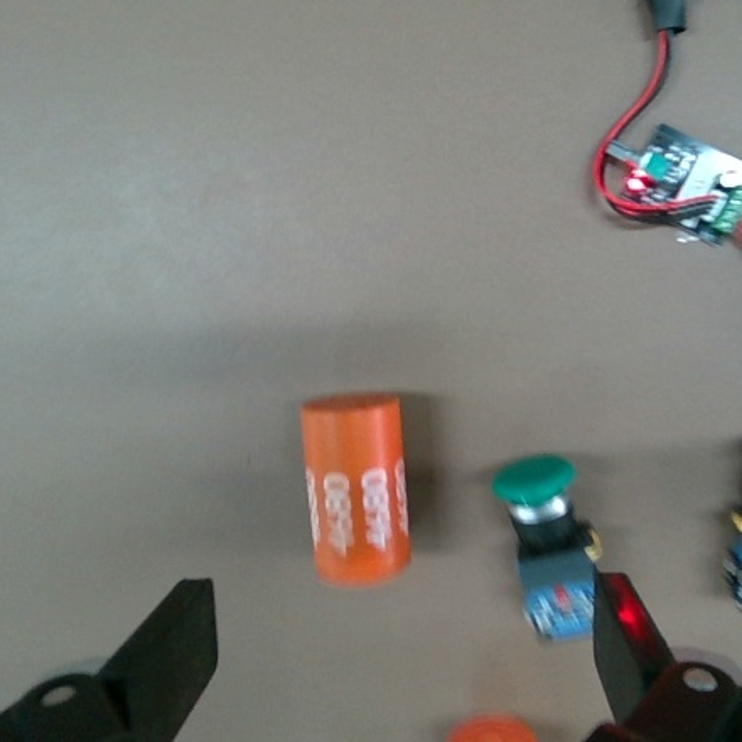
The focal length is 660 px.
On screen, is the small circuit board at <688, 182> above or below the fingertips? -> above
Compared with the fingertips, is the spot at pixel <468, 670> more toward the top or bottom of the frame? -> bottom
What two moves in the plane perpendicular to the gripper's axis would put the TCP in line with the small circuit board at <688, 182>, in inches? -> right 4.5, up 4.8
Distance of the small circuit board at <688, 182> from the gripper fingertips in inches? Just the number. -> 8.3
